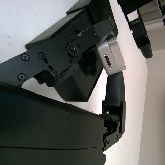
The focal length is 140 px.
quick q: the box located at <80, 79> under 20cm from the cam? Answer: yep
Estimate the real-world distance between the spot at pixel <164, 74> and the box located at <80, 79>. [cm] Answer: 84.3cm
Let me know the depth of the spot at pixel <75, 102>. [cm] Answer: 21.0cm
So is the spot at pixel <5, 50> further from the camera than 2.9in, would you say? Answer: yep
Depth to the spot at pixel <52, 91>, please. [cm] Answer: 17.1cm
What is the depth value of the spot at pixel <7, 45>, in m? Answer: 0.129m
